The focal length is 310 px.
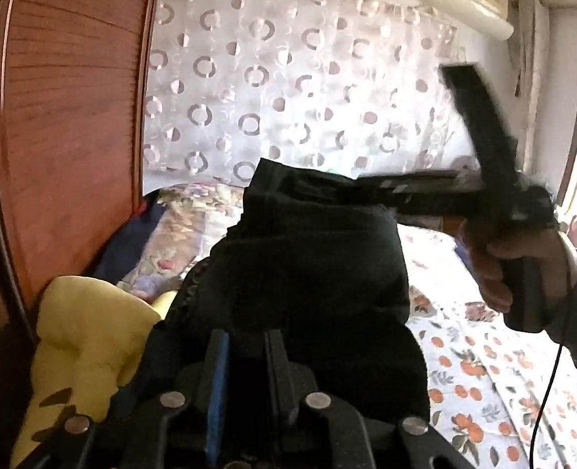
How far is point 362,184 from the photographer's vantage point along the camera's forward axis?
252mm

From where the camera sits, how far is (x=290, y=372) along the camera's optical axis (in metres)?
0.088

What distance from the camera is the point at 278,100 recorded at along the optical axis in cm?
176.9

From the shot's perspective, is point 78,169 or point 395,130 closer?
point 78,169

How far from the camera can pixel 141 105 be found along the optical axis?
909mm

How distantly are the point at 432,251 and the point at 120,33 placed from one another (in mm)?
1361

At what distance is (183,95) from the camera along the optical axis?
1685mm

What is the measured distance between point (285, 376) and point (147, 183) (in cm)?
203.6

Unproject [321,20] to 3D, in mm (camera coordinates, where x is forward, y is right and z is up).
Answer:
(1579, 239, 1279)

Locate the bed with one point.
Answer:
[510, 380]

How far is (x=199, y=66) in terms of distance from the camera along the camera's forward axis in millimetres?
1623

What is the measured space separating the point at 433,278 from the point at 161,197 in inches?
40.69

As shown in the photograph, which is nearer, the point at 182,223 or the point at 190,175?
the point at 182,223

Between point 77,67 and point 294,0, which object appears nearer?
point 77,67

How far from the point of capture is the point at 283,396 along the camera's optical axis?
0.077 m

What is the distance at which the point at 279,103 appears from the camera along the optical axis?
177.4 cm

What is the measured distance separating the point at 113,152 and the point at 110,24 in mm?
373

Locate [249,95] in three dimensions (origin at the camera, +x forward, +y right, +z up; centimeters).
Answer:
(173.6, -20.9, 82.5)
